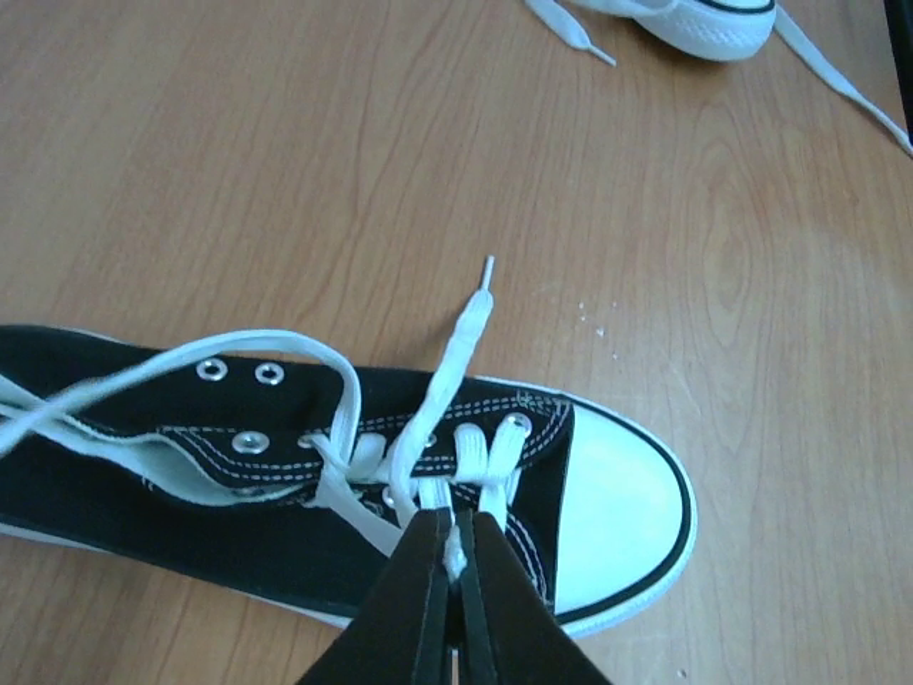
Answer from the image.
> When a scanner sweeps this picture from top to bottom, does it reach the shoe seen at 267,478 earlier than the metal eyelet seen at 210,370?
no
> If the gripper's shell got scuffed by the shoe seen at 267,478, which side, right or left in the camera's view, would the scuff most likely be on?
left
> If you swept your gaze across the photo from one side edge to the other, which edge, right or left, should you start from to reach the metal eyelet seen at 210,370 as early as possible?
left
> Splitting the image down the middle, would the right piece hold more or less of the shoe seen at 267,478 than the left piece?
less
